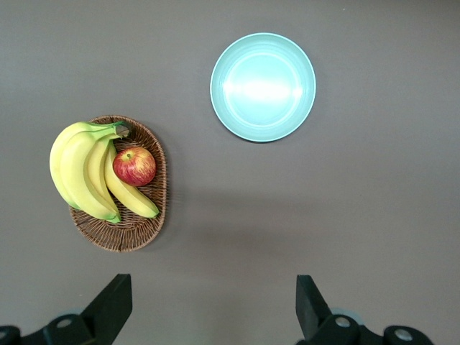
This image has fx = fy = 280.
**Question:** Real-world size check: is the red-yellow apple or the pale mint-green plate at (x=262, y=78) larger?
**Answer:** the pale mint-green plate

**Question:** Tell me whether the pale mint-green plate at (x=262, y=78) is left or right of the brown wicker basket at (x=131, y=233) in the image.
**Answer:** right

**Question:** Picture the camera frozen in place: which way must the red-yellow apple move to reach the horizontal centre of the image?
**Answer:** right

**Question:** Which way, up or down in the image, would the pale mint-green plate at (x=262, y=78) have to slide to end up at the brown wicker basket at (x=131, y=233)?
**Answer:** down

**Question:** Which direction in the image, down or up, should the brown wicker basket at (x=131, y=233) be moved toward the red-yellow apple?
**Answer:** up

